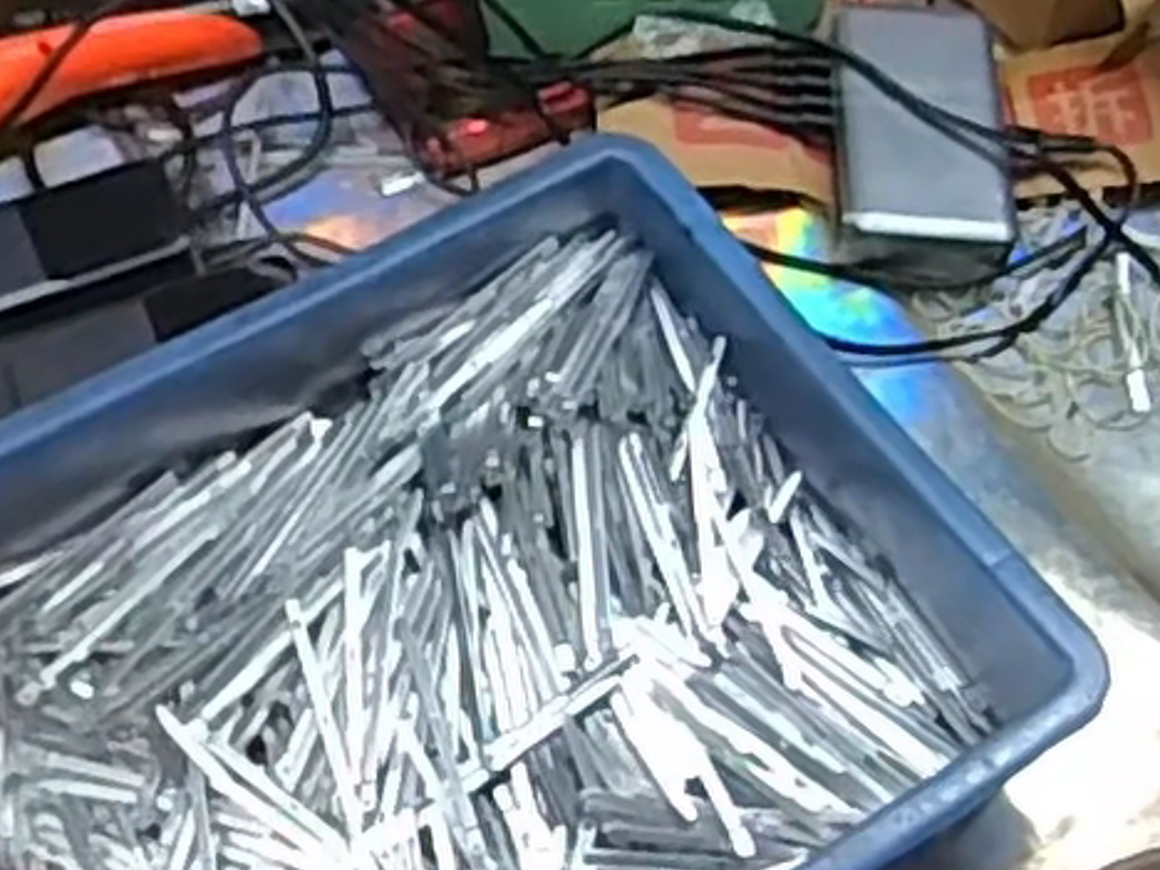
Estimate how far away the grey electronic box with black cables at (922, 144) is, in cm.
68.1
